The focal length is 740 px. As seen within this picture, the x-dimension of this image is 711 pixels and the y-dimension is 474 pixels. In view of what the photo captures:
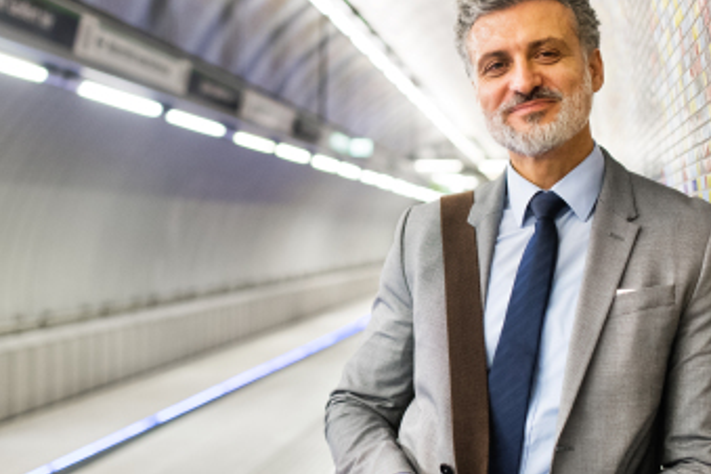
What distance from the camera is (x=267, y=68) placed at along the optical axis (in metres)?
13.0

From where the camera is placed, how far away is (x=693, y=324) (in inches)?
65.9

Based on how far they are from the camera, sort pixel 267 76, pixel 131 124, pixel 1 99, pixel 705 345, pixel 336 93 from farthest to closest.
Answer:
pixel 336 93, pixel 267 76, pixel 131 124, pixel 1 99, pixel 705 345

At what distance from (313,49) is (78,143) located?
6202mm

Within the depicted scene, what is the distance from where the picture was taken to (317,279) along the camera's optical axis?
20491 mm

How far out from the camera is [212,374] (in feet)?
37.8

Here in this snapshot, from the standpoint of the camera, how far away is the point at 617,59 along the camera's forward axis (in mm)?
4063

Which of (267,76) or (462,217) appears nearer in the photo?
(462,217)

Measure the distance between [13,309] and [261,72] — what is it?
6179mm

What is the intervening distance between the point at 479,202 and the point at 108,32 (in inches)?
213

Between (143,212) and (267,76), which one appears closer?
(143,212)

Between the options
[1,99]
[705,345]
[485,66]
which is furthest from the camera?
[1,99]

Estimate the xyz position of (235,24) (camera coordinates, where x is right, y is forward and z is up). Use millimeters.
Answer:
(-1860, 11233, 3310)

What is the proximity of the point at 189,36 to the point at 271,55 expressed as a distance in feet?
8.11

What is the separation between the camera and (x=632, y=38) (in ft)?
10.2

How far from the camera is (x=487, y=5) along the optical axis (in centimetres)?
193

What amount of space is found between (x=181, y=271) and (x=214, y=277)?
1.47 m

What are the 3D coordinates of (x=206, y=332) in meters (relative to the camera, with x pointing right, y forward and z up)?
(-2.70, 13.35, -1.71)

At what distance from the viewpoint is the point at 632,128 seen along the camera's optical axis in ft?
13.5

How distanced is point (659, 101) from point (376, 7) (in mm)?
8175

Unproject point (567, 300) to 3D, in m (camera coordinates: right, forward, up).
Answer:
(0.52, 1.85, -0.16)

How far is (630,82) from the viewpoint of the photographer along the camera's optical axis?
3713mm

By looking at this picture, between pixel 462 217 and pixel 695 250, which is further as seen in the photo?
pixel 462 217
